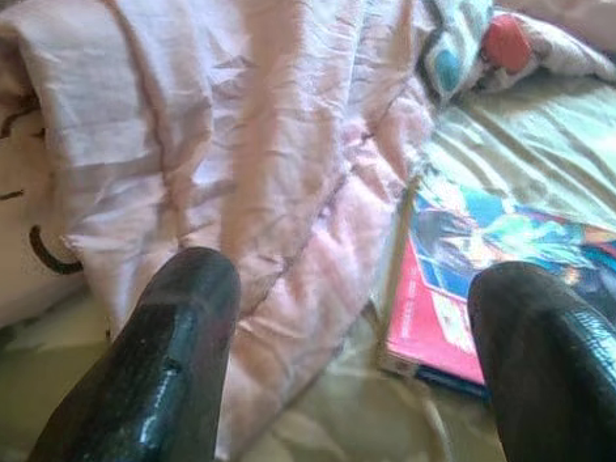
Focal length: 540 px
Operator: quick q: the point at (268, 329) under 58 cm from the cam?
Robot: Yes.
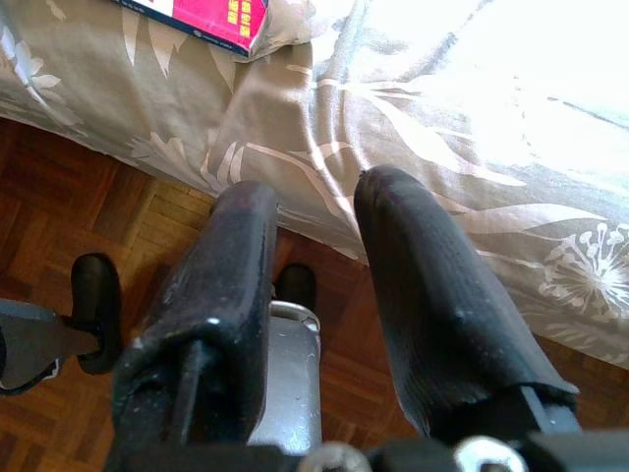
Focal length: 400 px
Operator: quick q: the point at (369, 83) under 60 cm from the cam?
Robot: Yes.
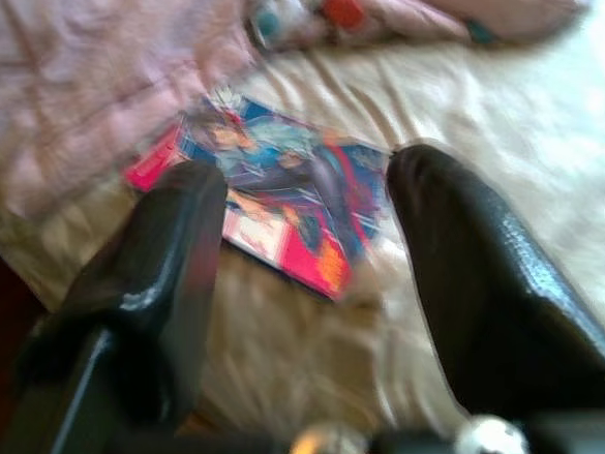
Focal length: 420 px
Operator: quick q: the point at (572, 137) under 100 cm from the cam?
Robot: Yes.
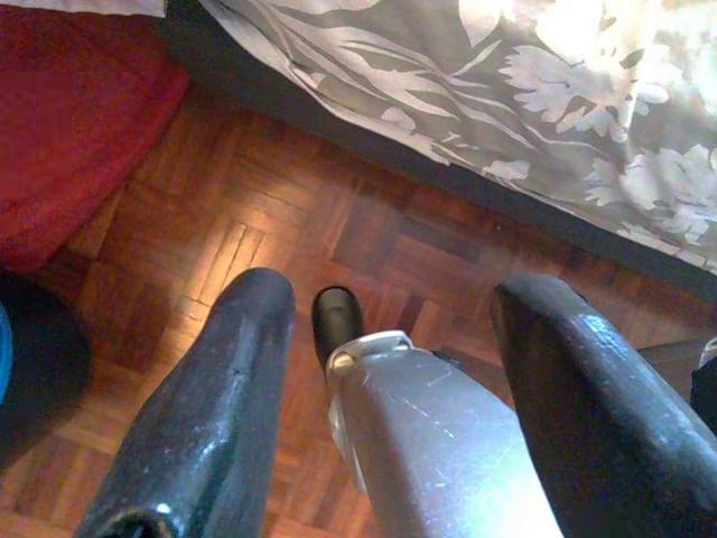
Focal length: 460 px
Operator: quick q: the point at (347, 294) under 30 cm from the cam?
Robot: No.
